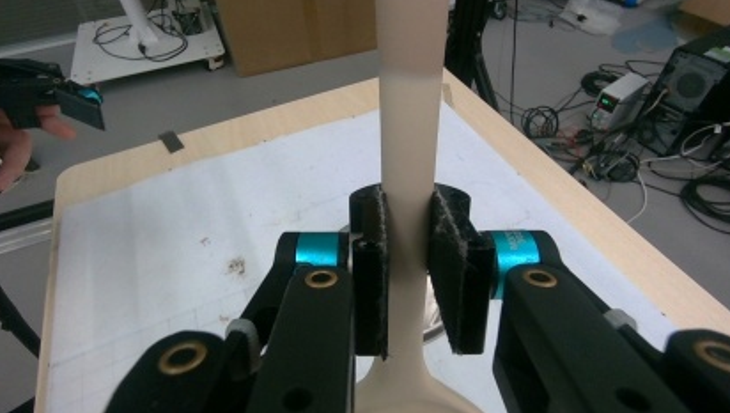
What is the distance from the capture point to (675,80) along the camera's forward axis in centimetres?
127.2

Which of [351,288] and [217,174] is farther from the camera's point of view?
[217,174]

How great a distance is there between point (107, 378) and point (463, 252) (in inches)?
14.35

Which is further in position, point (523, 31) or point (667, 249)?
point (523, 31)

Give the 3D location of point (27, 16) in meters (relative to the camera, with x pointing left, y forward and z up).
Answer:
(1.816, 2.062, 1.021)

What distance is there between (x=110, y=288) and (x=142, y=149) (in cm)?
23.7

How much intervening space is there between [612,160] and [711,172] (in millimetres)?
344

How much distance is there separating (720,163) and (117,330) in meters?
1.791

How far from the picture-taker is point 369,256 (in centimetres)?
7.6

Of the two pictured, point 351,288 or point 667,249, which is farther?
point 667,249

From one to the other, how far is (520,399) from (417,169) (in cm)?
5.2

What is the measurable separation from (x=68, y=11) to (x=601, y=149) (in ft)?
9.060

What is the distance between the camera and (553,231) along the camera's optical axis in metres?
0.404

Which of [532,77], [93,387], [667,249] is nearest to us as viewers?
[93,387]

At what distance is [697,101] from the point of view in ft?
4.062

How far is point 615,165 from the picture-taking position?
4.406ft

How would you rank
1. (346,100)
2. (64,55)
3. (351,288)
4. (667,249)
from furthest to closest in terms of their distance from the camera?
(64,55) → (667,249) → (346,100) → (351,288)

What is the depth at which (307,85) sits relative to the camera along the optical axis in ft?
5.909

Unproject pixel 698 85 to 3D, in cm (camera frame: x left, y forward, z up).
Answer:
(-107.0, 121.8, 38.7)

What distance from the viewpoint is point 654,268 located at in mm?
385

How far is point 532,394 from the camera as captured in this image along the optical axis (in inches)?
2.51

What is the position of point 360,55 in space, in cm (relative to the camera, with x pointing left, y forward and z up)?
(2.3, 197.7, 77.8)

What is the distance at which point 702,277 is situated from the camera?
111.6cm
